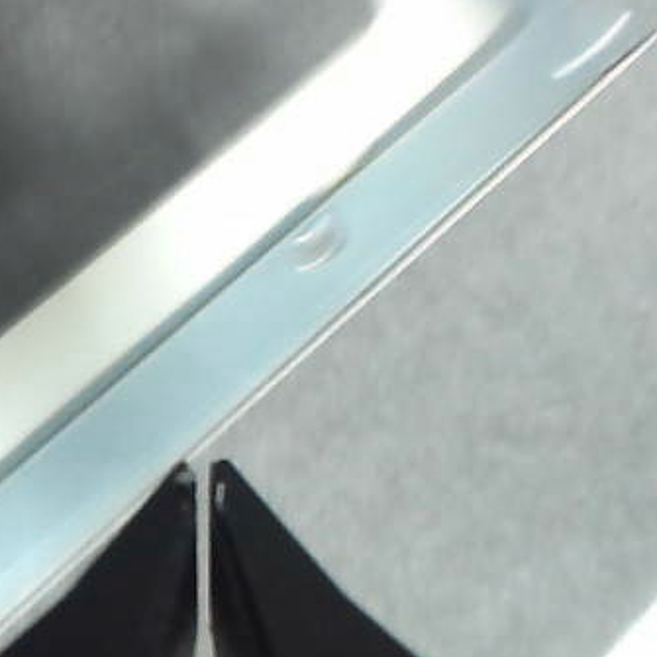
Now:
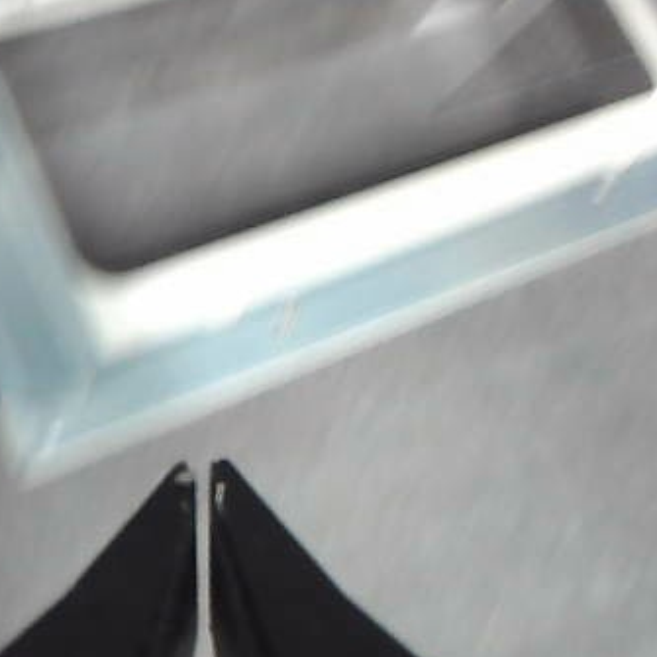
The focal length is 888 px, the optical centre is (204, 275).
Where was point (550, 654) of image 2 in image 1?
out of view
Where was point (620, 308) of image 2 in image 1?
[373, 336]
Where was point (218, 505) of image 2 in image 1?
on the gripper
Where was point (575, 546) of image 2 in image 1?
out of view
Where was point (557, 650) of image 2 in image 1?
out of view
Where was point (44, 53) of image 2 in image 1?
out of view
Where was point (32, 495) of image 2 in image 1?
out of view
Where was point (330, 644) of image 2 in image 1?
on the gripper
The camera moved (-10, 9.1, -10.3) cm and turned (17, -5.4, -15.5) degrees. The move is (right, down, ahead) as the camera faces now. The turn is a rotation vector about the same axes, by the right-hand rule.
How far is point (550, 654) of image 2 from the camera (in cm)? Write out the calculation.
Match in image 1: out of view, so can't triangulate
Estimated depth ≈ 28.7 cm
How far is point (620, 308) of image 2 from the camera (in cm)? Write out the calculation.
Match in image 1: (373, 336)
Lens distortion: small
Without the rotation = (373, 336) rotated by (-17, 5.4, 15.5) degrees = (415, 677)
Shift in y = 677 - 308 = 369 px
Pixels from centre = 677 - 275 = 402 px
Depth = (focal length * move down - pixels from centre * move ahead) / shift = (888 * 9.1 - 402 * (-10.3)) / 369 = (8080.8 - (-4140.6)) / 369 = 12221.4 / 369 = 33.1 cm
